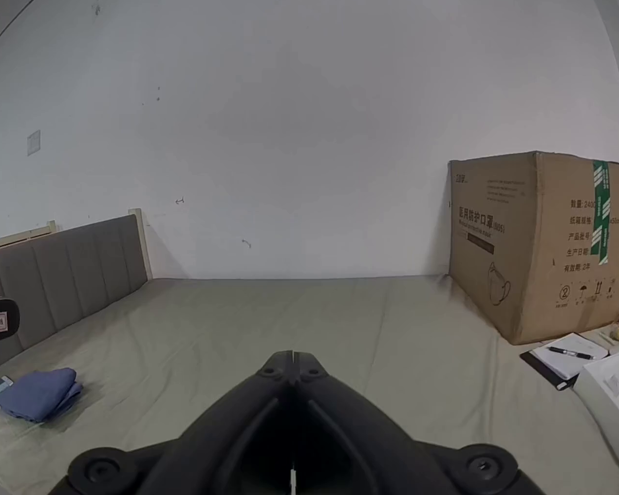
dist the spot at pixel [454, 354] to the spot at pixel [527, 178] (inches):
18
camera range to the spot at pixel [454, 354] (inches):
24
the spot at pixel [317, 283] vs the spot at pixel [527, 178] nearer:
spot at pixel [527, 178]
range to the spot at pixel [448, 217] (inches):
44
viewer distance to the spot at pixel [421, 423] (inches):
17
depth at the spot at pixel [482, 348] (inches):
24
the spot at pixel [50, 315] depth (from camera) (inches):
27
